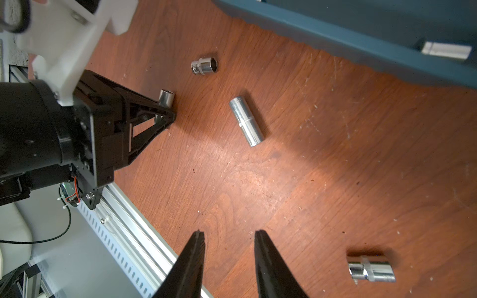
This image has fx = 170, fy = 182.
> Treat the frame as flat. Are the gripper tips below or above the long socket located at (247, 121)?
below
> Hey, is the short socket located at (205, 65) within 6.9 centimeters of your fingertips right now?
no
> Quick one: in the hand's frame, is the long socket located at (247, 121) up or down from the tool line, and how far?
3.8 centimeters up
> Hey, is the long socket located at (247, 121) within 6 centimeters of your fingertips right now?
no
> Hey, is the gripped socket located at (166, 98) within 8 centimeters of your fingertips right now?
no
